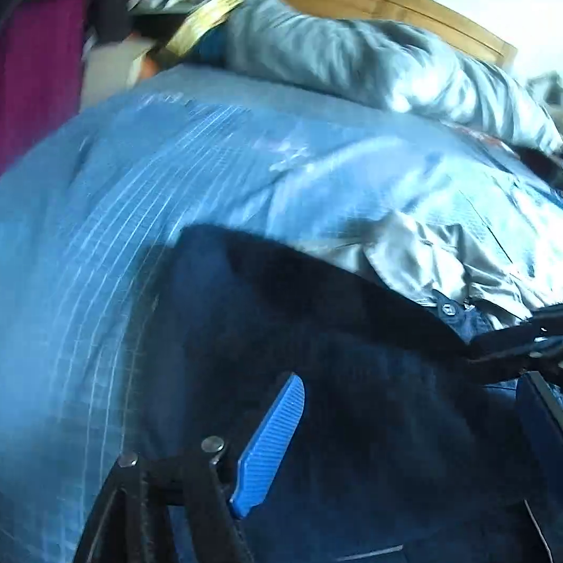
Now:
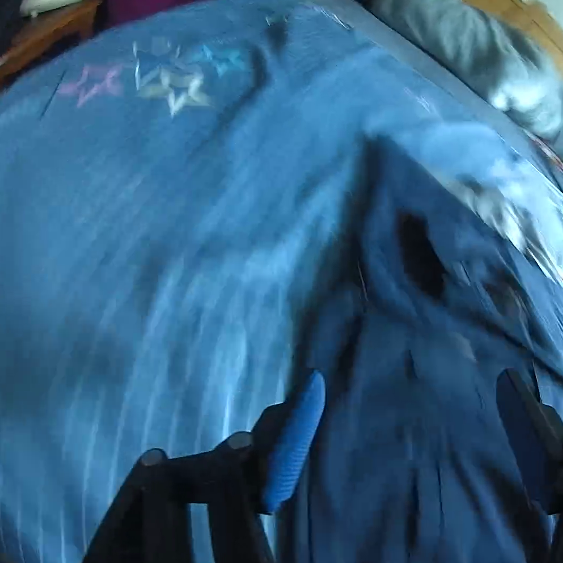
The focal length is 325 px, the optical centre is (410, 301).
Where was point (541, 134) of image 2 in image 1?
[460, 118]
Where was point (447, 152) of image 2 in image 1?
[317, 201]
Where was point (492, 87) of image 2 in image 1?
[386, 91]
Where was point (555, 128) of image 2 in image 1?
[474, 106]
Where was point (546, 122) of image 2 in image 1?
[461, 104]
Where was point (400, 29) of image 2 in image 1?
[262, 74]
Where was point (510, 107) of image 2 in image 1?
[414, 105]
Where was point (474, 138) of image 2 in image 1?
[361, 162]
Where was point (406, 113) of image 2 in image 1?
[250, 176]
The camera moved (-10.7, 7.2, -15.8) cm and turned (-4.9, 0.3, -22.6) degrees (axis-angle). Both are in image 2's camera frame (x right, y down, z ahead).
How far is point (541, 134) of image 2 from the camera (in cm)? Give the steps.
Same point in image 1: (460, 118)
Lens distortion: too large to triangulate
Estimated depth: about 103.5 cm
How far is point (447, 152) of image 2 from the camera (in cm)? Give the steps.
Same point in image 1: (317, 201)
Lens distortion: too large to triangulate
Estimated depth: about 47.9 cm
